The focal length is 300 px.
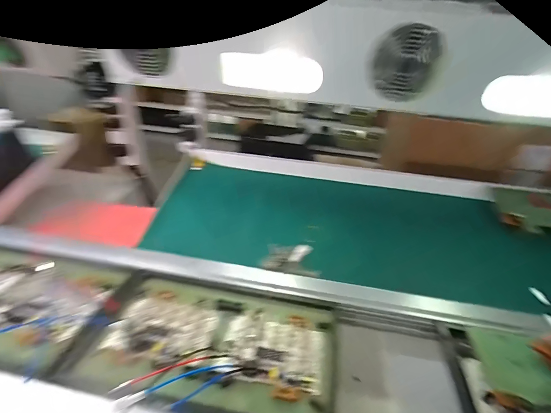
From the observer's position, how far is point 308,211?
2.814ft

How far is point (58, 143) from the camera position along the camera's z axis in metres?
0.842

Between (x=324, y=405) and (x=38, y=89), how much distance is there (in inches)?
93.69

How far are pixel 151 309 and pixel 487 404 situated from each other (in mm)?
469

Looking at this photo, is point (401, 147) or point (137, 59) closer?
point (137, 59)

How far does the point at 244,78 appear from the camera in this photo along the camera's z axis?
1.886 feet

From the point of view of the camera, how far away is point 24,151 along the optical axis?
75.2 cm

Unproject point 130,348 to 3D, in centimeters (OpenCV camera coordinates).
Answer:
(-19.3, 19.0, 40.7)

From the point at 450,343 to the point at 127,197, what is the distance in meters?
0.970

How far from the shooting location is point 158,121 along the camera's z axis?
0.970 metres

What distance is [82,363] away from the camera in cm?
39.5

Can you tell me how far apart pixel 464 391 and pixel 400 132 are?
1.243 metres

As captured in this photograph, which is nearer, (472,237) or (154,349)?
(154,349)

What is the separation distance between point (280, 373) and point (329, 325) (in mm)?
110

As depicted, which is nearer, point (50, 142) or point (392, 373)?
point (392, 373)

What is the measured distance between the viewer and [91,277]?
0.511 meters

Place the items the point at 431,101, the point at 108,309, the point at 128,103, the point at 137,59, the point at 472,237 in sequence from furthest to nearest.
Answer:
the point at 431,101 > the point at 128,103 > the point at 472,237 > the point at 137,59 > the point at 108,309

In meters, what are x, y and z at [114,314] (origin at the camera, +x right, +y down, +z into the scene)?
(-0.233, 0.157, 0.445)

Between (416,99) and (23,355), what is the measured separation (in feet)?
4.439

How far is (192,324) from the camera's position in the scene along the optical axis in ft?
1.464

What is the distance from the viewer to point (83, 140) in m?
2.160

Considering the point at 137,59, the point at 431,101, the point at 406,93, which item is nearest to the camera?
the point at 406,93

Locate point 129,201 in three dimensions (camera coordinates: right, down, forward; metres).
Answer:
(-0.482, -0.018, 1.016)
